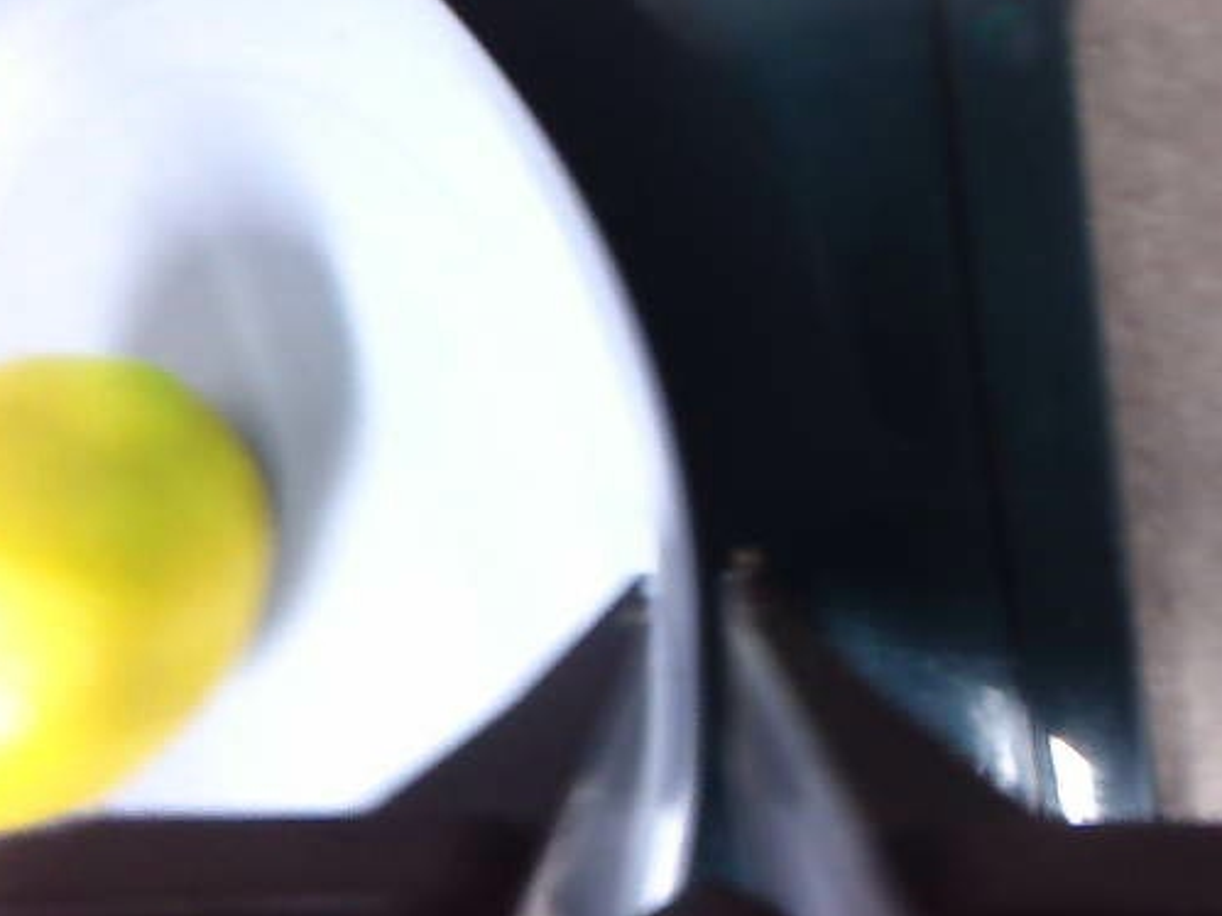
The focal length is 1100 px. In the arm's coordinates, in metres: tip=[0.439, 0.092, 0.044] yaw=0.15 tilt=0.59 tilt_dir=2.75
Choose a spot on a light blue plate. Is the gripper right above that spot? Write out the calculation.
Light blue plate: pixel (481, 295)
Where the gripper would land: (701, 654)
Gap right in the picture ≈ -0.042 m
Gap up in the picture ≈ 0.040 m
Picture right, in the arm's axes = (cos(yaw), sin(yaw)) = (cos(0.15), sin(0.15)) = (0.989, 0.149)
Picture up, in the arm's axes = (-sin(yaw), cos(yaw)) = (-0.149, 0.989)
Move = gap right × picture right + gap up × picture up = -0.042 × (0.989, 0.149) + 0.040 × (-0.149, 0.989) = (-0.047, 0.033) m
Target = tip + move = (0.439, 0.092) + (-0.047, 0.033) = (0.392, 0.125) m
Length of the move = √((-0.047)² + 0.033²) = 0.057 m
Lined up (within 0.02 m)? 0.057 ≥ 0.02, so no
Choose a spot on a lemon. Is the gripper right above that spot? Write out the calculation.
Lemon: pixel (62, 589)
Where the gripper would land: (701, 654)
Gap right in the picture ≈ -0.086 m
Gap up in the picture ≈ 0.000 m
Picture right, in the arm's axes = (cos(yaw), sin(yaw)) = (cos(0.15), sin(0.15)) = (0.989, 0.149)
Picture up, in the arm's axes = (-sin(yaw), cos(yaw)) = (-0.149, 0.989)
Move = gap right × picture right + gap up × picture up = -0.086 × (0.989, 0.149) + 0.000 × (-0.149, 0.989) = (-0.085, -0.013) m
Target = tip + move = (0.439, 0.092) + (-0.085, -0.013) = (0.354, 0.079) m
Length of the move = √((-0.085)² + (-0.013)²) = 0.086 m
Lined up (within 0.02 m)? 0.086 ≥ 0.02, so no
